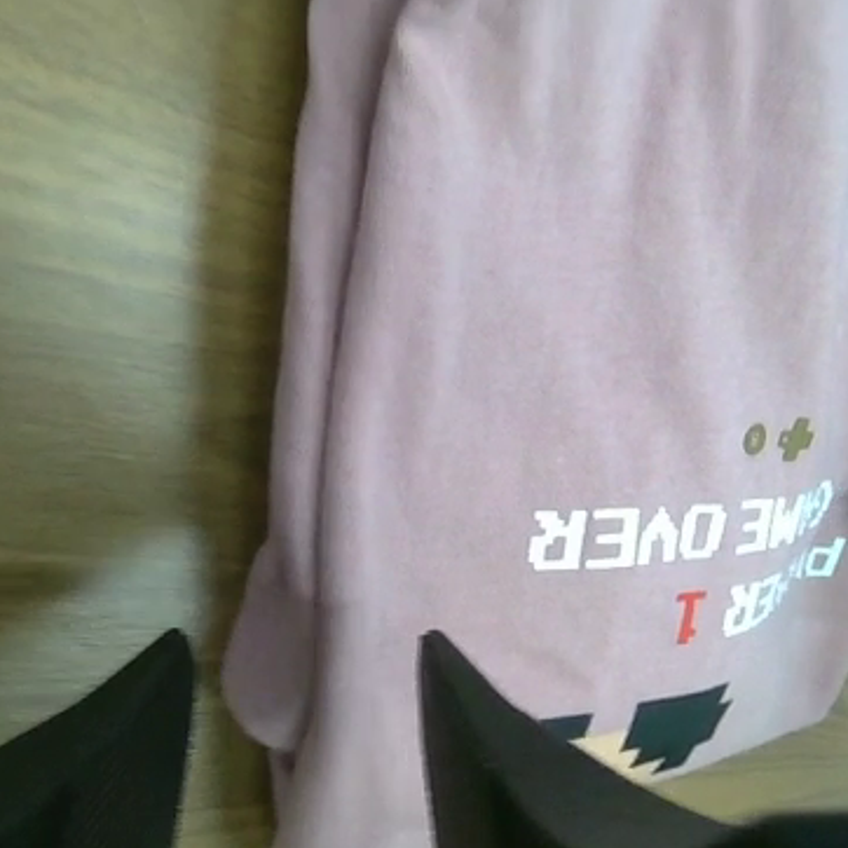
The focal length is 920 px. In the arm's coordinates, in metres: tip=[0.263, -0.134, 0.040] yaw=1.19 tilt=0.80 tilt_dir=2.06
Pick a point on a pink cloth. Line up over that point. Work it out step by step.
Pink cloth: at (689, 219)
Spot straight below the gripper: (209, 576)
Offset right in the picture ≈ 0.093 m
Offset up in the picture ≈ 0.065 m
Picture right, in the arm's axes = (cos(yaw), sin(yaw)) = (cos(1.19), sin(1.19)) = (0.372, 0.928)
Picture up, in the arm's axes = (-sin(yaw), cos(yaw)) = (-0.928, 0.372)
Move = offset right * picture right + offset up * picture up = 0.093 * (0.372, 0.928) + 0.065 * (-0.928, 0.372) = (-0.026, 0.110) m
Target = tip + move = (0.263, -0.134) + (-0.026, 0.110) = (0.237, -0.024) m
Length of the move = sqrt((-0.026)^2 + 0.110^2) = 0.113 m
Already lined up (within 0.02 m)? 0.113 >= 0.02, so no
